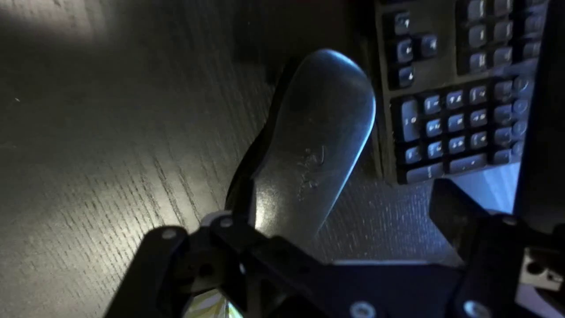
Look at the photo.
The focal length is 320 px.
From the spot at (216,178), how far is the black spectacle case at (315,132)?

Roughly 9.2 centimetres.

The spot at (197,117) from the desk at (110,145), distance?

Roughly 6.6 centimetres.

Looking at this photo, what's the depth of the desk at (110,145)?

Roughly 23.9 centimetres.

